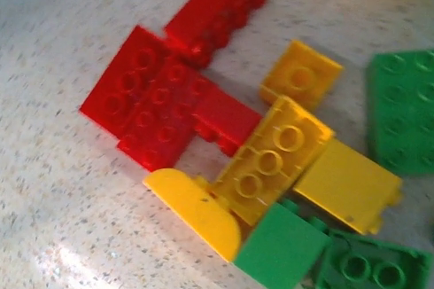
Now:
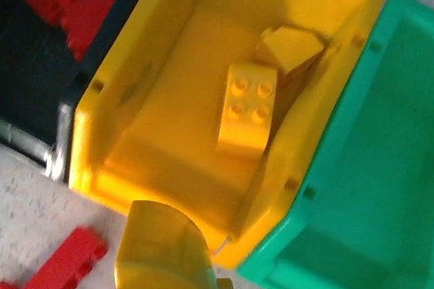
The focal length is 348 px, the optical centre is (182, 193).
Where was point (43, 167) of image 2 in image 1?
out of view
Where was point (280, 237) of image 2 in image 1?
out of view
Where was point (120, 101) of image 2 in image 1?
out of view
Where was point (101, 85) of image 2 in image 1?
out of view
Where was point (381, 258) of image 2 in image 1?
out of view
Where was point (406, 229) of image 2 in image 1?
out of view
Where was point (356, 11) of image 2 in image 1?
out of view
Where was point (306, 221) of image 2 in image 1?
out of view
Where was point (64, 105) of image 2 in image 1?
out of view
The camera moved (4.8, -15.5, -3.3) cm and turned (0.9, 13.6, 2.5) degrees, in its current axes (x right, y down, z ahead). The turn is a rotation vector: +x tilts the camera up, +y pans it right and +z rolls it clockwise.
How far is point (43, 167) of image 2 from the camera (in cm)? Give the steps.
Same point in image 1: out of view, so can't triangulate
Depth by eye ≈ 22.3 cm
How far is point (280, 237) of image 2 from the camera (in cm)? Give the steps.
Same point in image 1: out of view, so can't triangulate
Depth by eye ≈ 18.7 cm
